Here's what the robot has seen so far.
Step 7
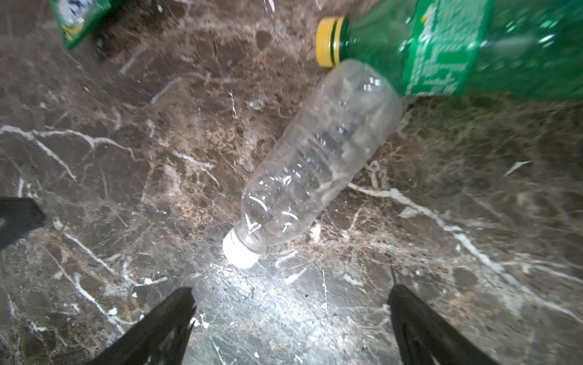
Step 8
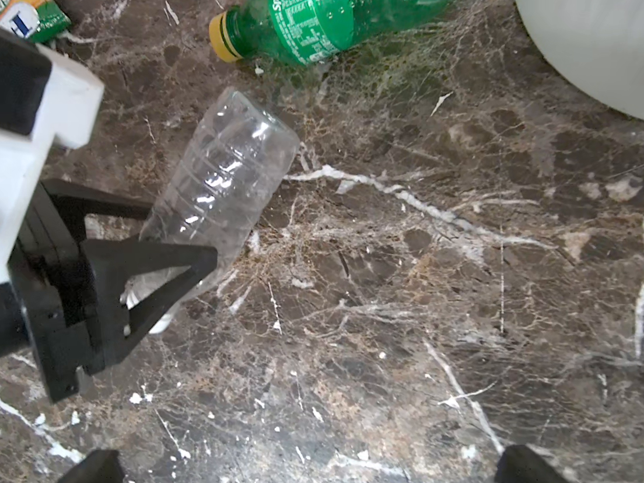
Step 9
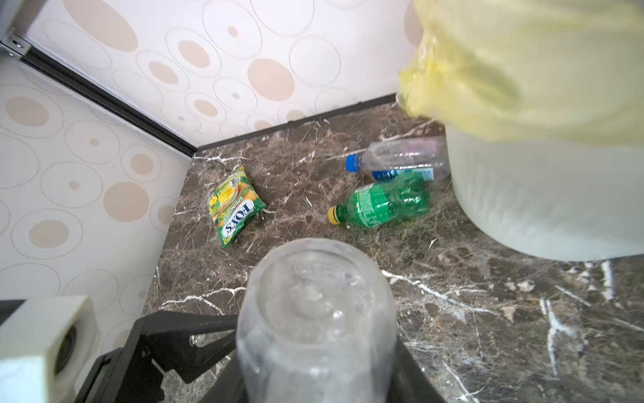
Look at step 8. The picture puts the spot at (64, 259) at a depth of 17.7 cm.
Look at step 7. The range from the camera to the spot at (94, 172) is 22.9 cm.
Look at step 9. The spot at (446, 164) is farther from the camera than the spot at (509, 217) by 11.2 cm.
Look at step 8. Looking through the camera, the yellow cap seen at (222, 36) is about 27.5 cm away.
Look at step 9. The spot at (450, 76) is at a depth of 12.7 cm.
